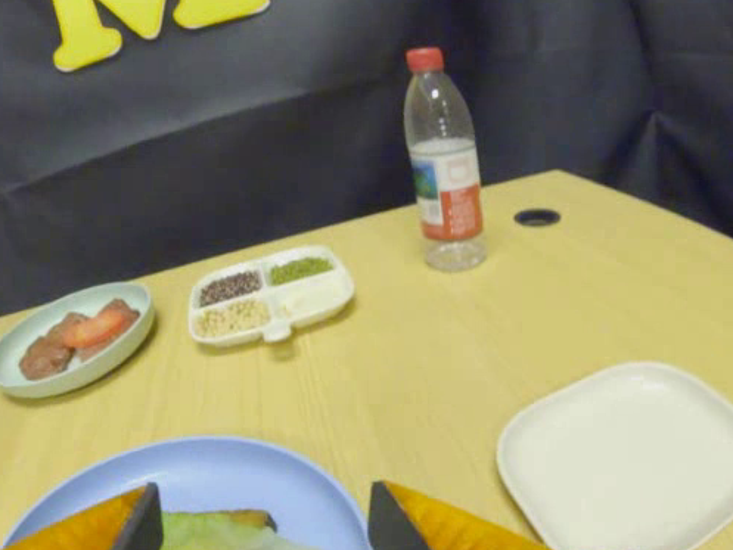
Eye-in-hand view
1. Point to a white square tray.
(631, 460)
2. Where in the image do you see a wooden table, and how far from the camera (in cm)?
(440, 363), 33.7 centimetres
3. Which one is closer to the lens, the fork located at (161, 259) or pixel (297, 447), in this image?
Fork not visible.
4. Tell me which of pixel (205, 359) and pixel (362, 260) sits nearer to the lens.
Pixel (205, 359).
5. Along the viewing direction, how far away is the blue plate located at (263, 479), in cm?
23.3 centimetres.
